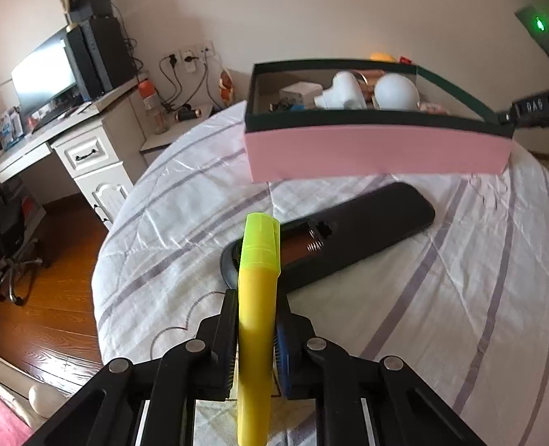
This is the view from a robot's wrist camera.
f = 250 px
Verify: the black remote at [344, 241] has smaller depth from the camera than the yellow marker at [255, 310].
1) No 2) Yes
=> 1
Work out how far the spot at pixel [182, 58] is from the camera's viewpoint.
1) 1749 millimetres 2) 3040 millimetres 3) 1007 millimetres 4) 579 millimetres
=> 3
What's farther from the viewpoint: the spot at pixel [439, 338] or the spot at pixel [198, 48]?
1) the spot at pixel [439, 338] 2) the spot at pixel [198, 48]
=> 2
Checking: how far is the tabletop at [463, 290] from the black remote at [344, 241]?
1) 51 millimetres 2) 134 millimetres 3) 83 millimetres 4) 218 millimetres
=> 3
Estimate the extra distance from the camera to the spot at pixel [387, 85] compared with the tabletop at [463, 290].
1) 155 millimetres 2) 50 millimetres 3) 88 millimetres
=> 3
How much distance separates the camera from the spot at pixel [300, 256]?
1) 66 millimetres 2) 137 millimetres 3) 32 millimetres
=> 2
